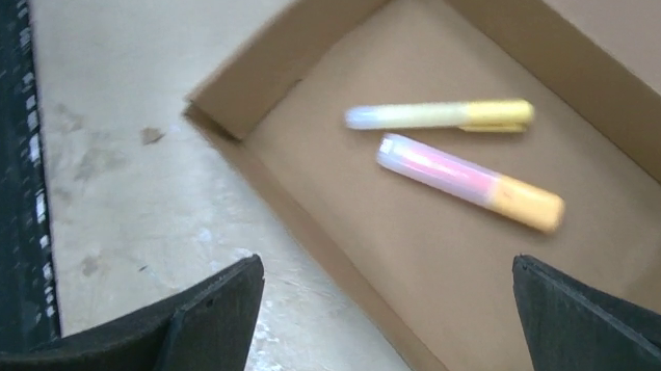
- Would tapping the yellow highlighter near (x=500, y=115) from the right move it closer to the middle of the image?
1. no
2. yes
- 2
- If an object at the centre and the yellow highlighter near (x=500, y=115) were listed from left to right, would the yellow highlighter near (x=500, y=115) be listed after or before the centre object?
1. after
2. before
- 1
